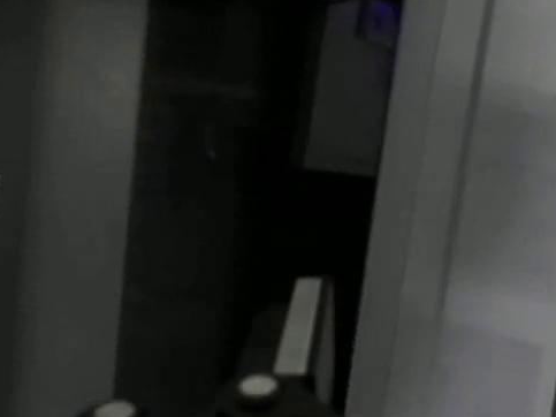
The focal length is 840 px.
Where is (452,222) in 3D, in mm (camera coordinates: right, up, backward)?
(71, -6, -334)

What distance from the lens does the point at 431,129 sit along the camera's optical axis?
30.3 centimetres

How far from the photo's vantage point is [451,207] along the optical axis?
1.080ft

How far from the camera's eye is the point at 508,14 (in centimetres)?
34.3

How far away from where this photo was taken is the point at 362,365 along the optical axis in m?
0.307

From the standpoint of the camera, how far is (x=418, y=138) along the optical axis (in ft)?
0.981

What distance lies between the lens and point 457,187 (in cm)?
33.2

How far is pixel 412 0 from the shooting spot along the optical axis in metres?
0.291

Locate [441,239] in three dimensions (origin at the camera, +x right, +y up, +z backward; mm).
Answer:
(65, -12, -328)

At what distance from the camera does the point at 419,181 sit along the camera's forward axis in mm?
301
